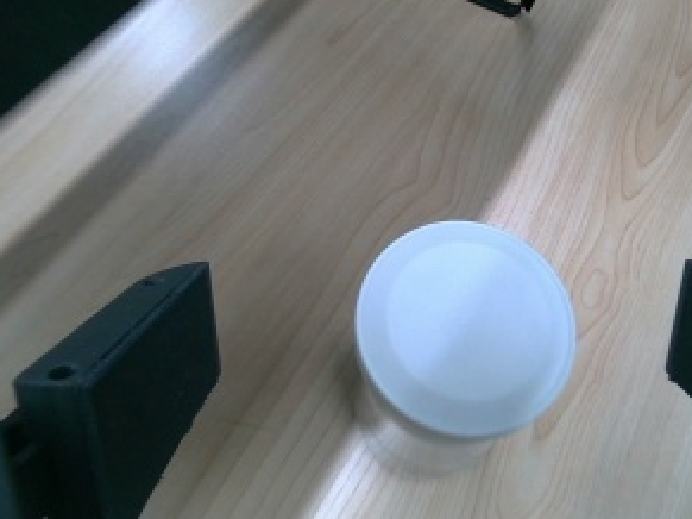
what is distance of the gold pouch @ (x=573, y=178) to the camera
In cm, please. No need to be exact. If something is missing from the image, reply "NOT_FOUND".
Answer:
NOT_FOUND
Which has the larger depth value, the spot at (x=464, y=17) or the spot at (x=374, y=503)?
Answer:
spot at (x=464, y=17)
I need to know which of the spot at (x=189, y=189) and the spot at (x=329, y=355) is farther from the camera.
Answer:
spot at (x=189, y=189)
